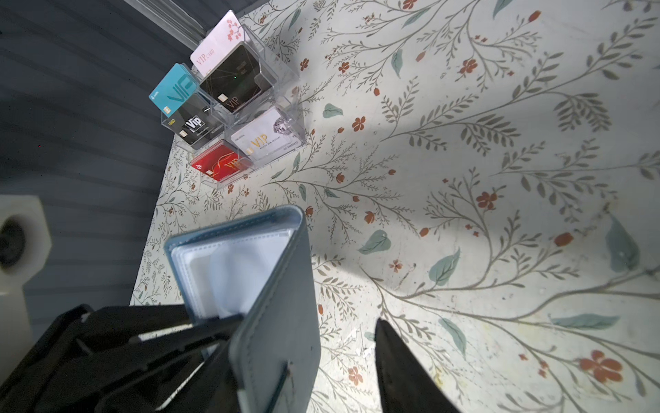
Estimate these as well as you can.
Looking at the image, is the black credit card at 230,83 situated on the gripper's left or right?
left
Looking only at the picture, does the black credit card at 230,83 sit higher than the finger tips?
yes
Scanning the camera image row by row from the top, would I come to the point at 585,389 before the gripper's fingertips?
no
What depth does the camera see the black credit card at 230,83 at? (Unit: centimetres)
29.0 cm
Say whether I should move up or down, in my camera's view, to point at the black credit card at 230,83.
up
